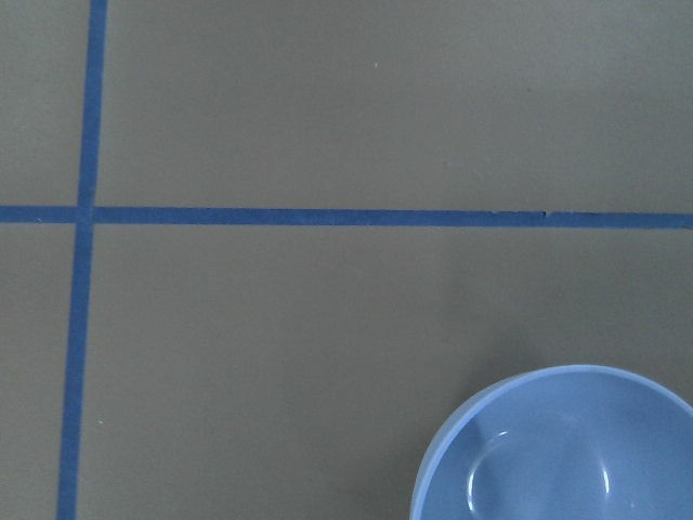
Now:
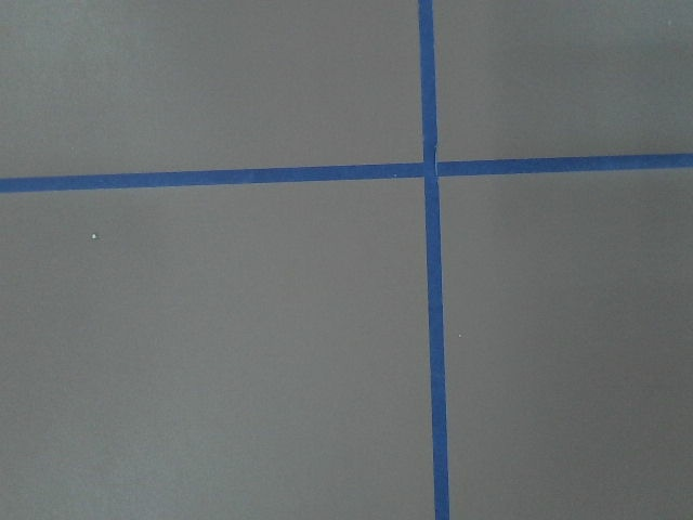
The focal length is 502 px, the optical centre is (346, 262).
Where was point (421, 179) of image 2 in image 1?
[73, 225]
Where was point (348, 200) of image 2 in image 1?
out of view
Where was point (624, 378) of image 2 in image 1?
[315, 479]
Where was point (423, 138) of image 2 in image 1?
[84, 176]
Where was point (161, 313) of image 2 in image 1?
out of view
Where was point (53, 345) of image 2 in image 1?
out of view
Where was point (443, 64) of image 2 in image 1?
[114, 93]
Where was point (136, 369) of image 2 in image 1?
out of view
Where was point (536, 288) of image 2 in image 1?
[211, 364]
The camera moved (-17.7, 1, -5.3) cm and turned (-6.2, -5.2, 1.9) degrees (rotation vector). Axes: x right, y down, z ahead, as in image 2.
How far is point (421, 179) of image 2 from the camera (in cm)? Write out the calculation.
Match in image 1: (73, 225)
Lens distortion: small
Without the rotation = (73, 225) rotated by (6.2, 5.2, -1.9) degrees = (125, 181)
Parallax in x = 125 - 421 = -296 px
Pixels from centre = 125 - 346 = -221 px
Depth = (focal length × move right - pixels from centre × move ahead) / parallax = (502 × (-17.7) - (-221) × (-5.3)) / (-296) = (-8885.4 - 1171.3) / (-296) = -10056.7 / (-296) = 34.0 cm
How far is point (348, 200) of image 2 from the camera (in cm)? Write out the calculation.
Match in image 1: out of view, so can't triangulate
Depth ≈ 34.5 cm
